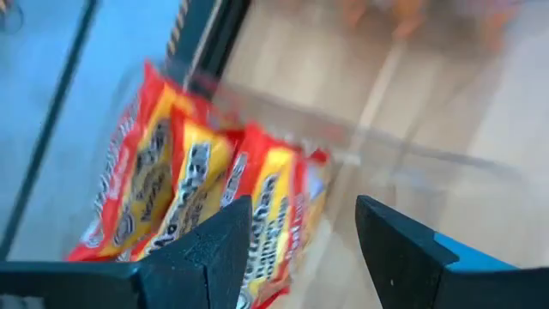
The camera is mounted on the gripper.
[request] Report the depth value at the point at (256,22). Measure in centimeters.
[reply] about 27.4 cm
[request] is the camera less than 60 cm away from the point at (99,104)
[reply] yes
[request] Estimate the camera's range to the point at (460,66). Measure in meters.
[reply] about 0.234 m
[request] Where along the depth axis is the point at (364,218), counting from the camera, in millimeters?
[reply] about 95 mm
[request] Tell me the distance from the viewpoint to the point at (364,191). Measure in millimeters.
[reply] about 246 mm
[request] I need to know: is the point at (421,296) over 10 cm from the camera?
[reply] no
